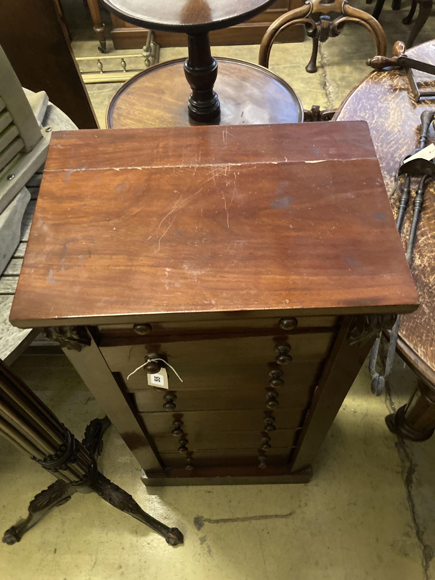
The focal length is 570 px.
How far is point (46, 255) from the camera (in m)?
0.876
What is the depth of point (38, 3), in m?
1.664
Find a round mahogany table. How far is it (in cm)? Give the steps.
Pixel: (231, 86)
Opposite edges: (109, 103), (297, 96)
Span in the image = sqrt((297 - 109)^2 + (103 - 96)^2) = 188 px
True span ≈ 50.9 cm
Depth = focal length * true span / span in the image = 570 * 50.9 / 188 = 154.3 cm
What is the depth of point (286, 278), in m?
0.842
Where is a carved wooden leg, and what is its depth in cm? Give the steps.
Pixel: (133, 508)
Opposite edges: (94, 481), (182, 542)
Span in the image = sqrt((182 - 94)^2 + (542 - 481)^2) = 107 px
True span ≈ 26.2 cm
Depth = focal length * true span / span in the image = 570 * 26.2 / 107 = 139.6 cm
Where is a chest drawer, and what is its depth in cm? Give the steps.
Pixel: (211, 326)
Opposite edges: (100, 333), (336, 321)
Span in the image = sqrt((336 - 100)^2 + (333 - 321)^2) = 236 px
True span ≈ 37.2 cm
Depth = focal length * true span / span in the image = 570 * 37.2 / 236 = 89.8 cm
